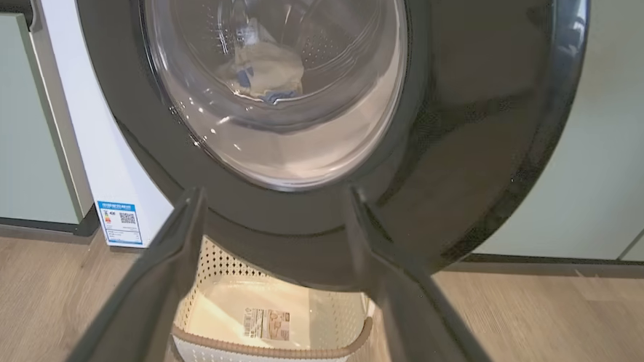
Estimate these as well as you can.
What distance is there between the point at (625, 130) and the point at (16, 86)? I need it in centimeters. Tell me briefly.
From the point at (625, 130) to the point at (16, 86) it is 90.6 cm.
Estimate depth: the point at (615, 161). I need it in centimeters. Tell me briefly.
In camera coordinates, the point at (615, 161) has a depth of 61.4 cm.
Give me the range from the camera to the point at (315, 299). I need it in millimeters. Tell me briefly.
The point at (315, 299) has a depth from the camera of 687 mm.
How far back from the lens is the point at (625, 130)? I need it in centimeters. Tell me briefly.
Relative to the camera, the point at (625, 130) sits at a depth of 57.3 cm.
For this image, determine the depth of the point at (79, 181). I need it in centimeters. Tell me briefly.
Relative to the camera, the point at (79, 181) sits at a depth of 56.9 cm.
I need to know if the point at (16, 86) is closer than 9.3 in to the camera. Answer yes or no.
no
